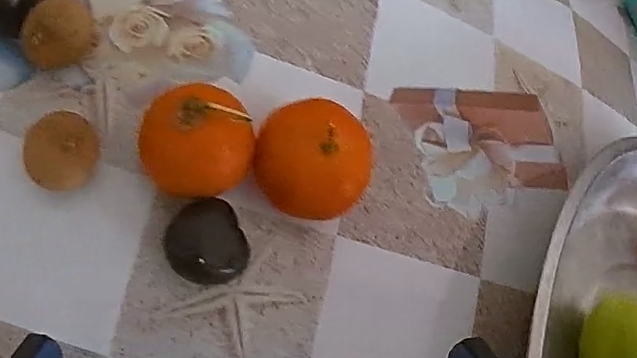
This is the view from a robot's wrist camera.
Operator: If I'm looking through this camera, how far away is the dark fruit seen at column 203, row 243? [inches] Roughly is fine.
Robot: About 6 in from the camera.
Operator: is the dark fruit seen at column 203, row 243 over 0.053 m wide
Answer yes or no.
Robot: no
